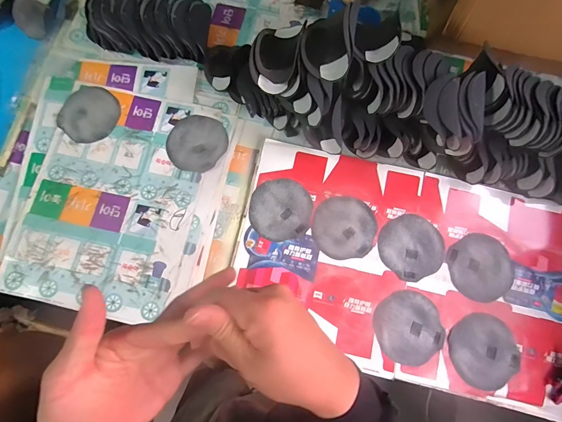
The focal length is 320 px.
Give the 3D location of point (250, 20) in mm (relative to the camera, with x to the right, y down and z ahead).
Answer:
(-87, -544, 916)

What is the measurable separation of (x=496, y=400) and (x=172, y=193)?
85.1cm

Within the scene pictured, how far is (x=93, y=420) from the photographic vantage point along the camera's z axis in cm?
25.1

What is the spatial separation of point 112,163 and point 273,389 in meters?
0.74

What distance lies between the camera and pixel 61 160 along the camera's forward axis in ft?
2.60

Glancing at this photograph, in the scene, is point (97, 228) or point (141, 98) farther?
point (141, 98)

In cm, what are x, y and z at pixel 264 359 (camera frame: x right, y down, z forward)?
(-1.1, 10.5, 22.8)

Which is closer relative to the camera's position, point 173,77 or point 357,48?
point 357,48

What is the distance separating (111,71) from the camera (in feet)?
2.79

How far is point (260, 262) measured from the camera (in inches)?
28.89

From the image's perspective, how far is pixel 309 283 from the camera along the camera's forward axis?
2.379 ft

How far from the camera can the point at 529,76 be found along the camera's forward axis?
2.161ft

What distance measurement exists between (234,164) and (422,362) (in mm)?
622

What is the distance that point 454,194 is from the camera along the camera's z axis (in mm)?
781

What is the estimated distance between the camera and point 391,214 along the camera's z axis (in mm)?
765

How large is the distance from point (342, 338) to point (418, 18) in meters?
0.91

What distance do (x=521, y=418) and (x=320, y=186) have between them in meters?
1.04

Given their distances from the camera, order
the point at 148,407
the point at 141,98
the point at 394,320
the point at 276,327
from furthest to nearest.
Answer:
the point at 141,98
the point at 394,320
the point at 148,407
the point at 276,327

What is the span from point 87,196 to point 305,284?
0.55 m

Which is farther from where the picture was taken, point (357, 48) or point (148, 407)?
point (357, 48)

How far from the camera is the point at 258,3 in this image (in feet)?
3.05

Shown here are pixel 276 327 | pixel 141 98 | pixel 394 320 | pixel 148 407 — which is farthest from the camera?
pixel 141 98

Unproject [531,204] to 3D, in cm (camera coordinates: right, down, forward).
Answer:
(61.1, -1.5, 78.2)
